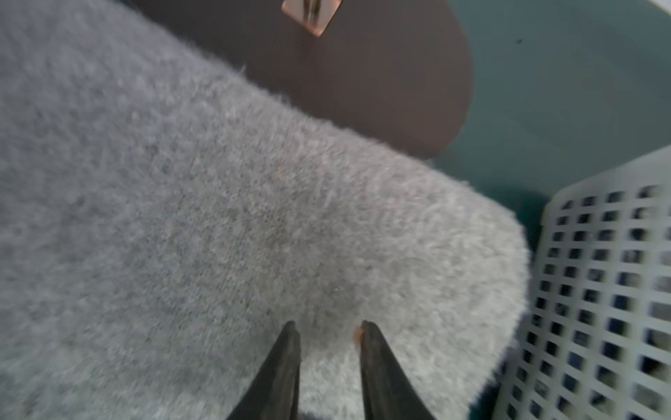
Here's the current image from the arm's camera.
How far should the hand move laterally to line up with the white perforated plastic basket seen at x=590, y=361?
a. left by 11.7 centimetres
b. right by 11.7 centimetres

b. right by 11.7 centimetres

